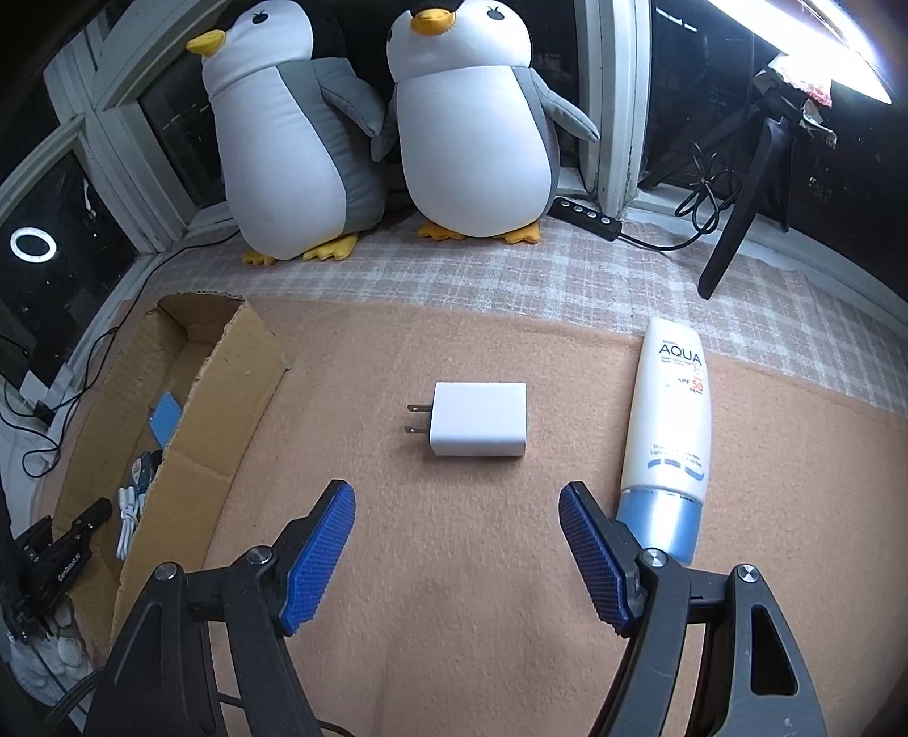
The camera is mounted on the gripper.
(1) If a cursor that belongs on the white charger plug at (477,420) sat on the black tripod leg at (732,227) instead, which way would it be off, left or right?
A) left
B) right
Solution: B
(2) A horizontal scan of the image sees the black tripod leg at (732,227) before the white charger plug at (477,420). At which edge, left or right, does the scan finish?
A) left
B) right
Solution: A
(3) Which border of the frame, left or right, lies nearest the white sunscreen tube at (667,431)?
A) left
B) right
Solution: B
